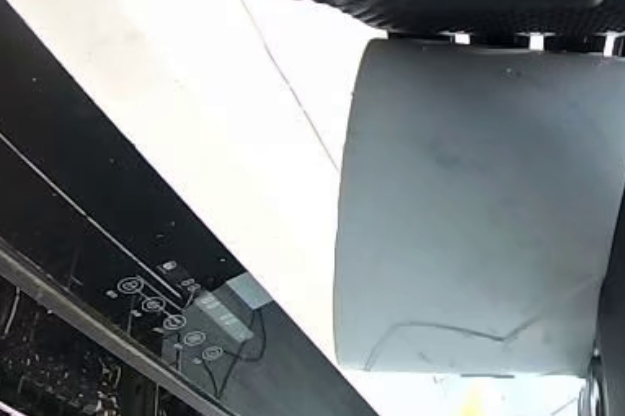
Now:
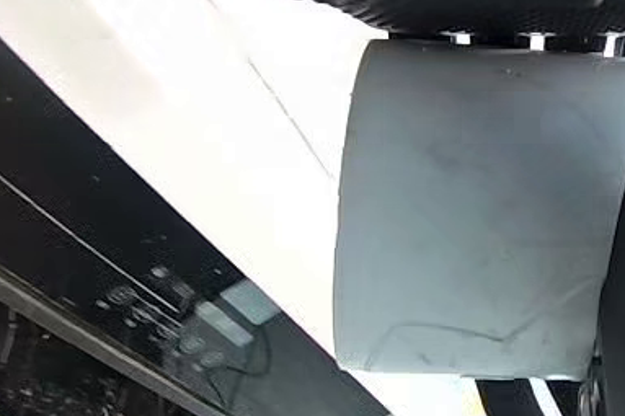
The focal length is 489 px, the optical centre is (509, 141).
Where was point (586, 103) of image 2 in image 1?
moved
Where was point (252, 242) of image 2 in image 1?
[261, 242]
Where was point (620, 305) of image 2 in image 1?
on the gripper
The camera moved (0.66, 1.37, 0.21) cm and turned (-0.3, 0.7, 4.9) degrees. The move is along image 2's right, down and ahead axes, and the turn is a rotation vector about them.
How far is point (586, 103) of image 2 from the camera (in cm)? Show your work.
Match in image 1: it moved, so can't triangulate
Estimated depth ≈ 7.5 cm
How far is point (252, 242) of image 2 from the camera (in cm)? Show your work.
Match in image 1: (261, 242)
Lens distortion: small
Without the rotation = (261, 242) rotated by (0.3, -0.7, -4.9) degrees = (263, 261)
Disparity in y = 261 − 242 = 19 px
Pixels from centre = 261 − 141 = 120 px
Depth = (focal length × move down − pixels from centre × move ahead) ÷ disparity = (489 × 1.37 − 120 × 0.21) ÷ 19 = (669.93 − 25.2) ÷ 19 = 644.73 ÷ 19 = 33.9 cm
